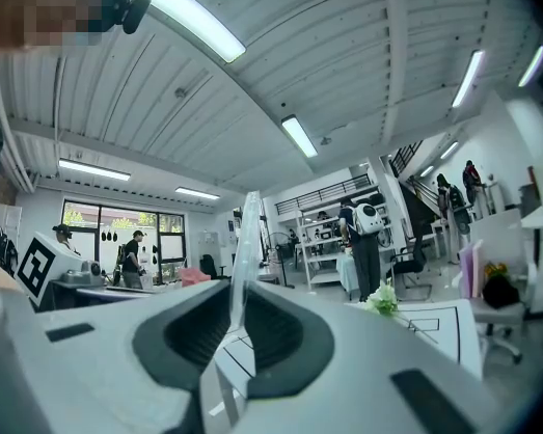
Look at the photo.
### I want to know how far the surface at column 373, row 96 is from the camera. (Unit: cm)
200.7

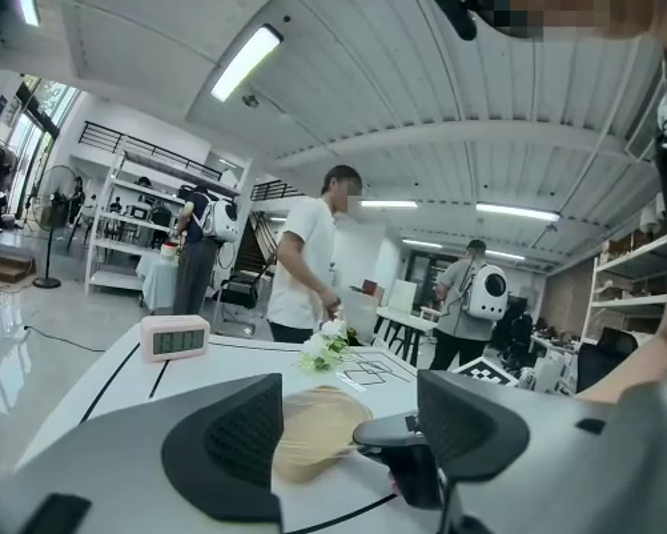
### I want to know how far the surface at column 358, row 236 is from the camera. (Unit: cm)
550.8

